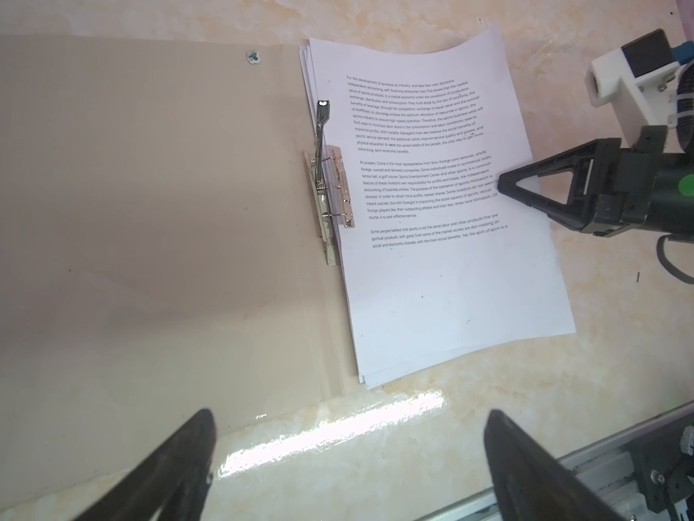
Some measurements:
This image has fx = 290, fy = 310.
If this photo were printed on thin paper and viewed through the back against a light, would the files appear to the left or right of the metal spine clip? Left.
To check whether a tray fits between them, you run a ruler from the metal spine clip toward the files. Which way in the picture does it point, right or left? Right.
